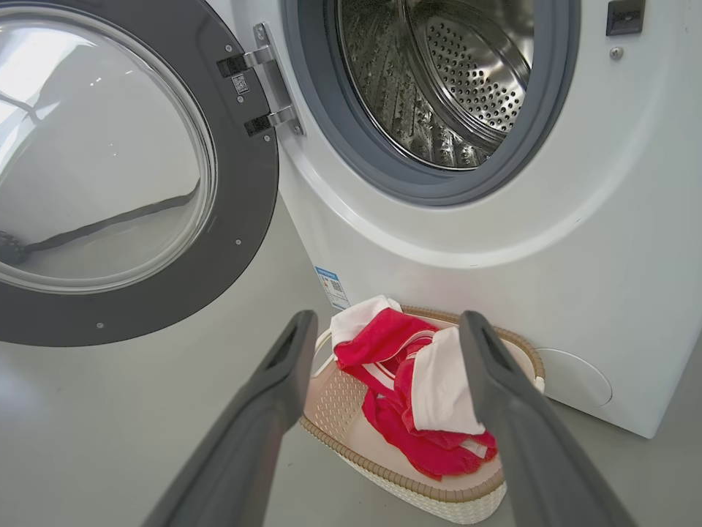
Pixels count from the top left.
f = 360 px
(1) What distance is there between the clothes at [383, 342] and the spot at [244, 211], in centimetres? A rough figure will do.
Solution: roughly 27 centimetres
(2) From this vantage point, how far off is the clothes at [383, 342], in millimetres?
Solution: roughly 488 millimetres
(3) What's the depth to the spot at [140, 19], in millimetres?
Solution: roughly 378 millimetres
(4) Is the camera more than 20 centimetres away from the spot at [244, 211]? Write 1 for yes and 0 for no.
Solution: 1
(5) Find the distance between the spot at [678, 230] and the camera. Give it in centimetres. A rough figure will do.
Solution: roughly 25 centimetres
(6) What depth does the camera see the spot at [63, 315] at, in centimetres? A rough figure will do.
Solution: roughly 44 centimetres
